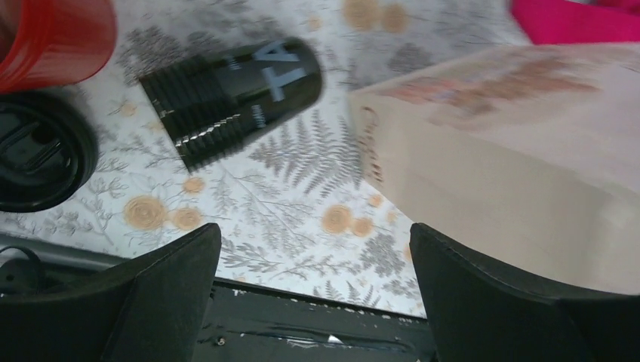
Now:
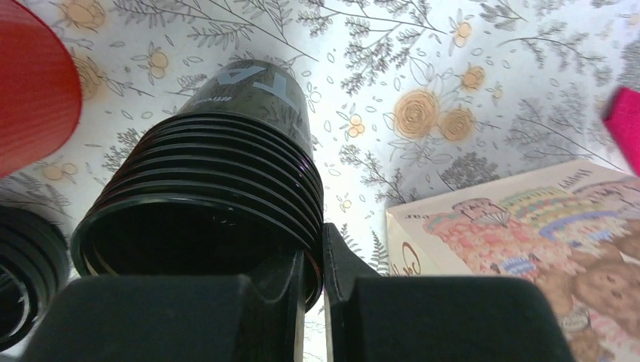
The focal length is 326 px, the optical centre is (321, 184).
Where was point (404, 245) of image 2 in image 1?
[364, 110]
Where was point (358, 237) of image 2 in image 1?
[329, 122]
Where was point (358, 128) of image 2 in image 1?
[316, 23]
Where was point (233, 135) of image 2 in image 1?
moved
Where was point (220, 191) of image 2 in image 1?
moved
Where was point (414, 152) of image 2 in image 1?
[363, 43]
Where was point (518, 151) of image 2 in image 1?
[446, 40]
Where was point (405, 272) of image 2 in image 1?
[368, 137]
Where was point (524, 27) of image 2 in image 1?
out of view
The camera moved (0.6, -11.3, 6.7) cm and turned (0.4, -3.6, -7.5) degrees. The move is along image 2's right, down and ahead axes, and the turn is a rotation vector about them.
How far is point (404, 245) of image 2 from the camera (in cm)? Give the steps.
Match in image 1: (364, 110)
Lens distortion: small
With the camera's turn undone = (364, 110) rotated by (-0.4, 3.6, 7.5) degrees = (394, 119)
Disparity in y = 119 - 245 = -126 px
Pixels from centre = 119 - 184 = -65 px
Depth = (focal length × move down - pixels from centre × move ahead) / disparity = (326 × (-11.3) - (-65) × 6.7) / (-126) = (-3683.8 - (-435.5)) / (-126) = -3248.3 / (-126) = 25.8 cm
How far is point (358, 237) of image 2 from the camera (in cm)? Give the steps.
Match in image 1: (329, 122)
Lens distortion: small
With the camera's turn undone = (329, 122) rotated by (-0.4, 3.6, 7.5) degrees = (357, 127)
Disparity in y = 127 - 237 = -110 px
Pixels from centre = 127 - 184 = -57 px
Depth = (focal length × move down - pixels from centre × move ahead) / disparity = (326 × (-11.3) - (-57) × 6.7) / (-110) = (-3683.8 - (-381.9)) / (-110) = -3301.9 / (-110) = 30.0 cm
